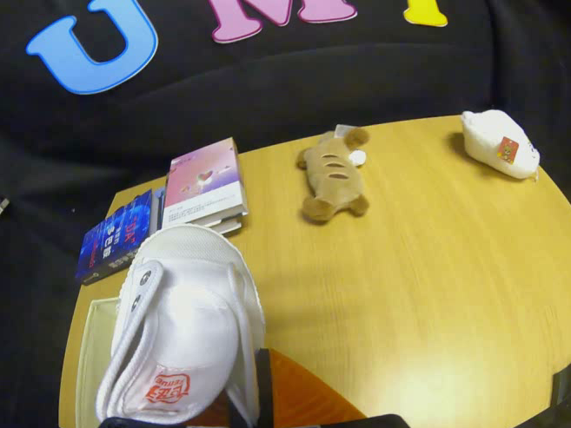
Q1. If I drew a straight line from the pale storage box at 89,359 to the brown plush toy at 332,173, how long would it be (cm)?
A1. Around 51.4 cm

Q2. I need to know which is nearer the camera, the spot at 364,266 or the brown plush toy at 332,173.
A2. The spot at 364,266

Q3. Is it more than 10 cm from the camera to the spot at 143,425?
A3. No

